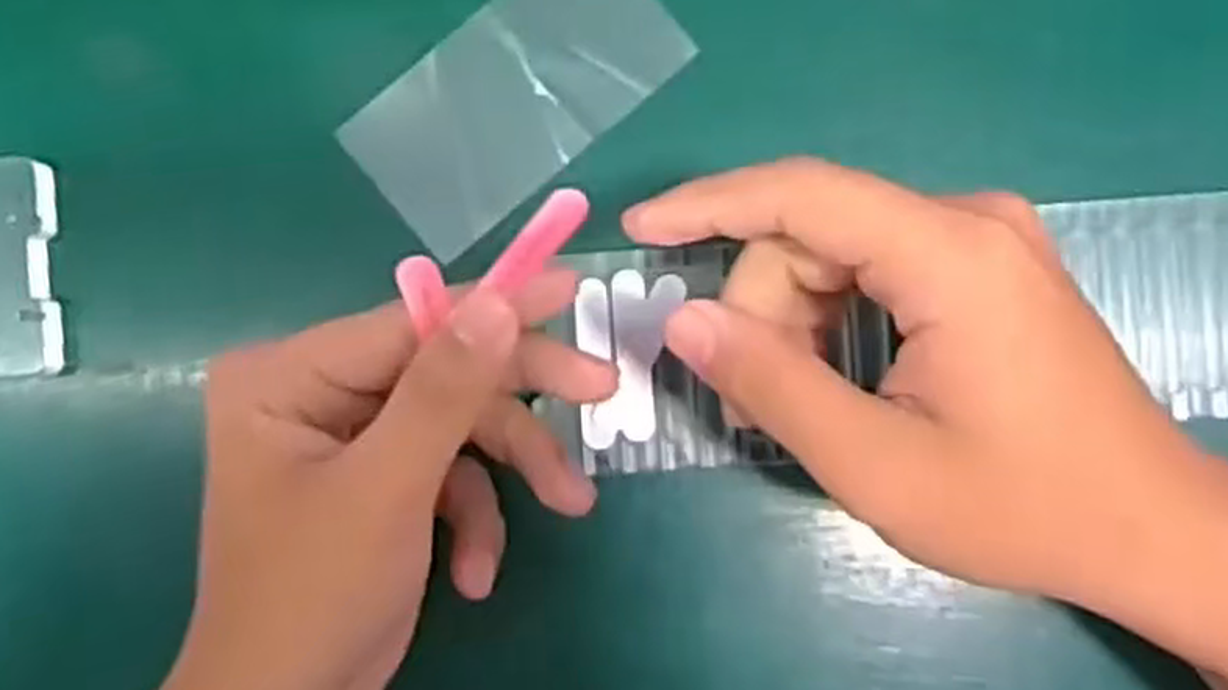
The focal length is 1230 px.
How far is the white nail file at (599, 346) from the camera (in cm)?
37.2
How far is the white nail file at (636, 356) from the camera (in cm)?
37.0
